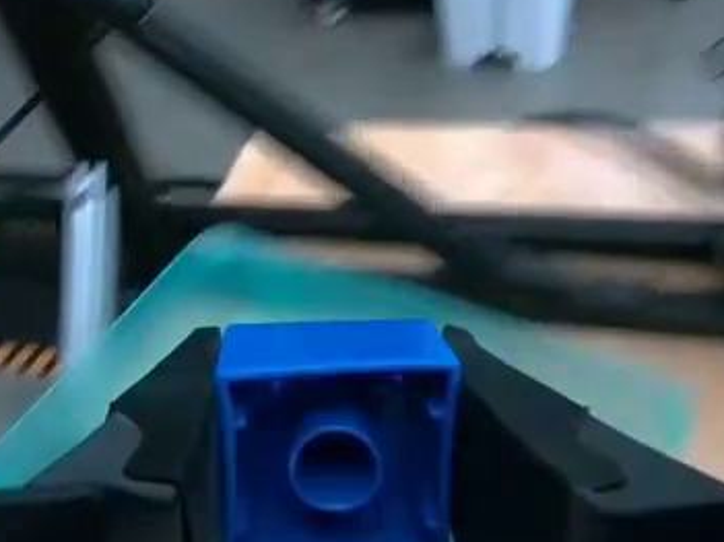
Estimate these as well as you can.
Prompt: How much greater is the camera distance to the surface at (x=605, y=75) than to the surface at (x=716, y=248), in inches? Number only.
Response: 60.5

Prompt: From the camera, how far is the small blue block seen at (x=337, y=452), in inches? Number only.
Response: 3.4

Prompt: Compared with the surface at (x=331, y=29), is the surface at (x=456, y=404) closer to the camera?
Response: yes

Prompt: Work out how far the surface at (x=716, y=248) is from the small blue block seen at (x=337, y=452). Report lengths in inches. Number only.
Response: 13.9

Prompt: 6.6 inches: is the surface at (x=533, y=233) farther than that from the camera?
Response: yes

Prompt: distance camera the surface at (x=615, y=207)
Report lengths in inches. Number only.
Response: 17.1

Prompt: For this image, determine the depth of the surface at (x=240, y=25). Report lengths in inches. Number only.
Response: 97.5

